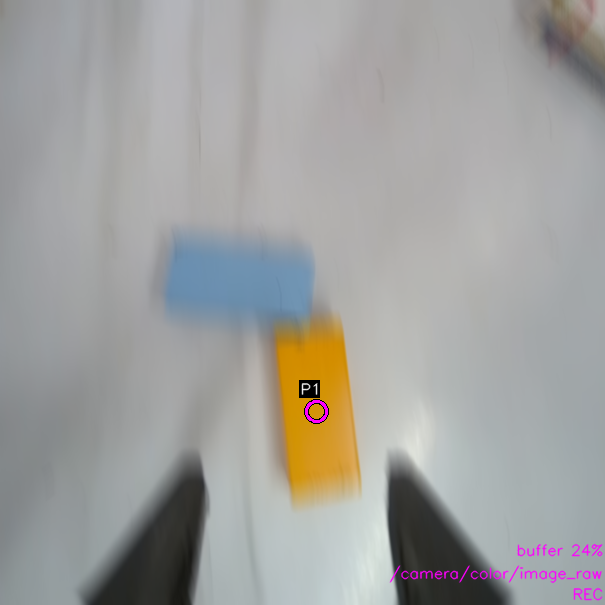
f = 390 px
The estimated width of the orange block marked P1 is 2.9 cm.
